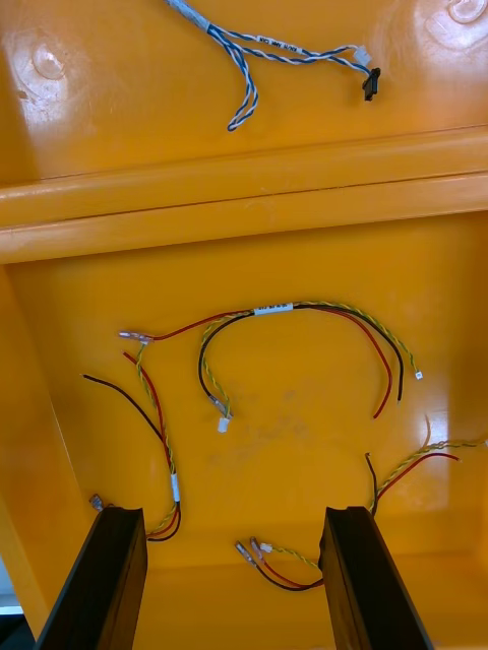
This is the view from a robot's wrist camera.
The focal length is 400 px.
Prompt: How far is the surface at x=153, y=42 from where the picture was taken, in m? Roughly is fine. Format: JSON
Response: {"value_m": 0.20}

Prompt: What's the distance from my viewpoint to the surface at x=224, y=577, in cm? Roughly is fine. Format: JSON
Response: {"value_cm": 32}

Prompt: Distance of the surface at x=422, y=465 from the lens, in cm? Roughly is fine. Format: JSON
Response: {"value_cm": 29}

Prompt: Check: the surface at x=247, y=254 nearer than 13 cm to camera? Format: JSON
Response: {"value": false}

